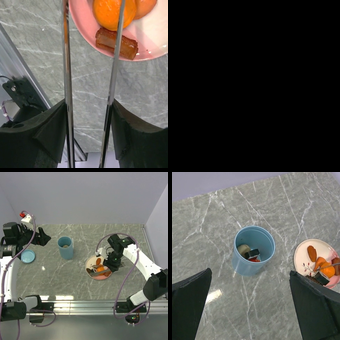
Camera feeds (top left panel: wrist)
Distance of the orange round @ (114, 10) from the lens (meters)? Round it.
Around 0.18m.
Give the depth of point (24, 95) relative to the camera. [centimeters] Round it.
Point (24, 95) sits about 36cm away.
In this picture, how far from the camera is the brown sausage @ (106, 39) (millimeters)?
221mm or so.
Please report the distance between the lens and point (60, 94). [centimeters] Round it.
34cm.
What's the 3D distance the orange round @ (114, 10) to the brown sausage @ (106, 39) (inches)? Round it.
Approximately 2in.
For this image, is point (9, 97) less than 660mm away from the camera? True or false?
true
